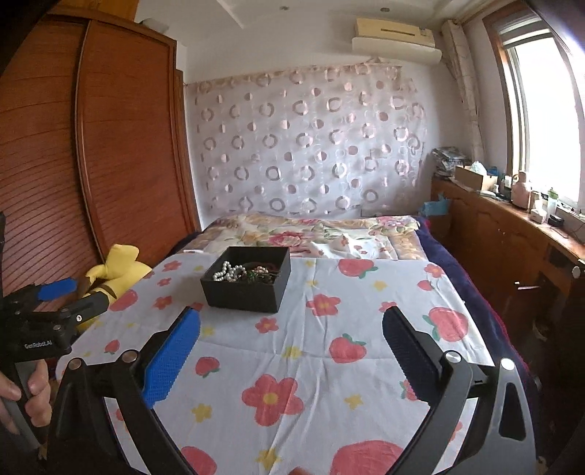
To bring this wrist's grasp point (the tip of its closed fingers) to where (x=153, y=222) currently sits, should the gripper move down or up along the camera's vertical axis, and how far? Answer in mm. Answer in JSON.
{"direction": "up", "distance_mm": 163}

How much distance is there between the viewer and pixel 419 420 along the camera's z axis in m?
0.15

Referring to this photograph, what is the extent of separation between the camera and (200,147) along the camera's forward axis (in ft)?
6.74

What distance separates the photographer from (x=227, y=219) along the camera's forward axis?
149.8cm

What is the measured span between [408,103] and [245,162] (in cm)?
170.7

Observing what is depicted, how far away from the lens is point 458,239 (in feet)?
4.78

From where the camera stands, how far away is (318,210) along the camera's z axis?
7.222 ft

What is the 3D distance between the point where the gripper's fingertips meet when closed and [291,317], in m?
0.22

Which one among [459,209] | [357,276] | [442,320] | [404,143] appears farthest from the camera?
[404,143]

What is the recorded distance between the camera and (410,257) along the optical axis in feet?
3.15

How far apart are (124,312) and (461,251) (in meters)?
1.99

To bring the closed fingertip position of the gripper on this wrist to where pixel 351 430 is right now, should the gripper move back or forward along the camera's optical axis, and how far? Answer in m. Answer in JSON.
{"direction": "forward", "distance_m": 0.035}

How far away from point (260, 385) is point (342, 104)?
214.7 centimetres

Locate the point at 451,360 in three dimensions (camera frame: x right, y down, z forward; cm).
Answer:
(5.6, 4.0, 5.6)

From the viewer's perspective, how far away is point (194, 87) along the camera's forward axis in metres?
1.77

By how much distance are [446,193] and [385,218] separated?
836 millimetres

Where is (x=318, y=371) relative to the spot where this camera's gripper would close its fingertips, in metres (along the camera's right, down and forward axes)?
(0.031, 0.115, 0.112)

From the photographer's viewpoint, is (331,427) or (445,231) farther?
(445,231)

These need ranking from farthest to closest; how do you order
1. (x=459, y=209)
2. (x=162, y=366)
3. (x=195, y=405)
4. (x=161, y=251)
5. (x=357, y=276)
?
(x=459, y=209) > (x=161, y=251) > (x=357, y=276) > (x=195, y=405) > (x=162, y=366)

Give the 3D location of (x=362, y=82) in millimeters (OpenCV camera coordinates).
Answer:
(650, -1511, 1593)

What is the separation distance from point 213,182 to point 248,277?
2107mm

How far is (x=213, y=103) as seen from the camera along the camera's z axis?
1845 millimetres

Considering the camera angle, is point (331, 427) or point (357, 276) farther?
point (357, 276)

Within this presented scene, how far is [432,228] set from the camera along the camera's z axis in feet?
5.18

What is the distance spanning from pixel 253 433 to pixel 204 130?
2429mm

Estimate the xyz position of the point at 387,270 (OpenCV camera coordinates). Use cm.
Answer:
(19.4, 4.9, 42.5)

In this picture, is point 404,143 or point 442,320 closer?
point 442,320
